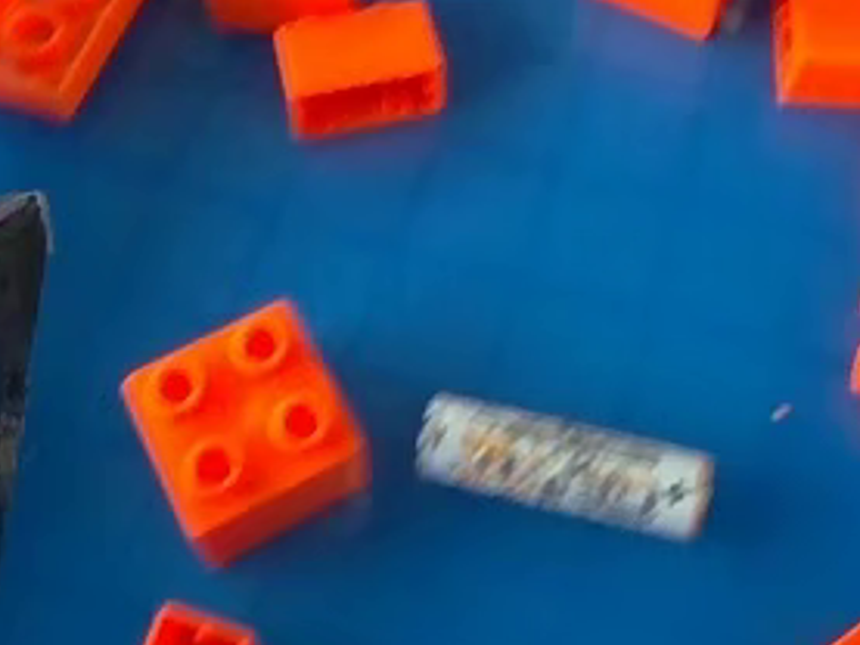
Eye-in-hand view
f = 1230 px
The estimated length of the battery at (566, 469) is 5 centimetres.
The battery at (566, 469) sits 19 centimetres from the camera.
